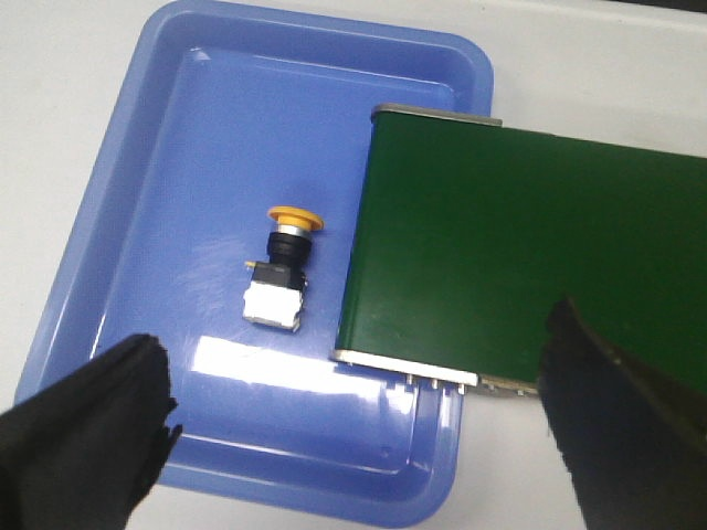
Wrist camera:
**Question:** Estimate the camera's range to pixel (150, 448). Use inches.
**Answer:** 4.0 in

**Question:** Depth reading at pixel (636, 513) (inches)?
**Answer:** 3.1 in

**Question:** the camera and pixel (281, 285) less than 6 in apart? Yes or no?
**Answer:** no

